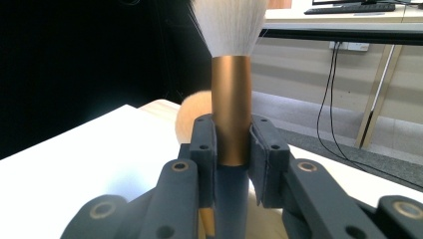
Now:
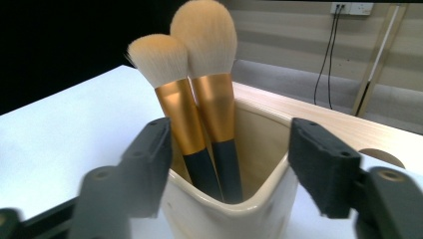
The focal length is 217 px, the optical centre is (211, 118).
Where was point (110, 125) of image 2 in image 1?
[111, 174]
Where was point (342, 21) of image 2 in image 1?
[341, 55]
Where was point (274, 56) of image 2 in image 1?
[276, 86]
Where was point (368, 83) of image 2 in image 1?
[370, 114]
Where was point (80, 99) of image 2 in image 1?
[83, 142]
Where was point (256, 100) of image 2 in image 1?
hidden
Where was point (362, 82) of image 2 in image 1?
[364, 113]
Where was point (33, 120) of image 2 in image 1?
[36, 166]
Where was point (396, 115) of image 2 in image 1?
[401, 146]
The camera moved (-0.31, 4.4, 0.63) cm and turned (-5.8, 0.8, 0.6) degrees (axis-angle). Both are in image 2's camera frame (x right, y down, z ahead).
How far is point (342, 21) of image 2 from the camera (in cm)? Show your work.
Same point in image 1: (341, 55)
Lens distortion: small
Without the rotation = (341, 55) rotated by (5.8, -0.8, -0.6) degrees = (341, 30)
Parallax in y = 30 - 21 = 9 px, too small to triangulate
Estimated depth ~ 107.3 cm
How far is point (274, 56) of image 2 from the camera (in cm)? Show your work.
Same point in image 1: (276, 86)
Lens distortion: small
Without the rotation = (276, 86) rotated by (5.8, -0.8, -0.6) degrees = (274, 63)
Parallax in y = 63 - 56 = 7 px, too small to triangulate
Estimated depth ~ 138.9 cm
